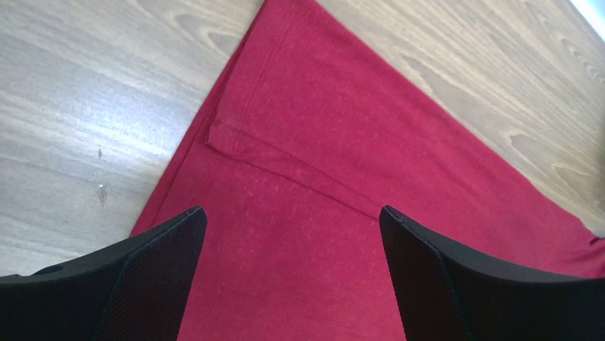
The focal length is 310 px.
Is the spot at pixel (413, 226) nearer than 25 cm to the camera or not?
yes
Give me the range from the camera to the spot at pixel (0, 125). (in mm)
175 mm
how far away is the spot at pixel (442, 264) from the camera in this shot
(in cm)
8 cm
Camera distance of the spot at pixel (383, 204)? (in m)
0.29 m
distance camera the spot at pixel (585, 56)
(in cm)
45 cm
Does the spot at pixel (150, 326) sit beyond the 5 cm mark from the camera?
yes
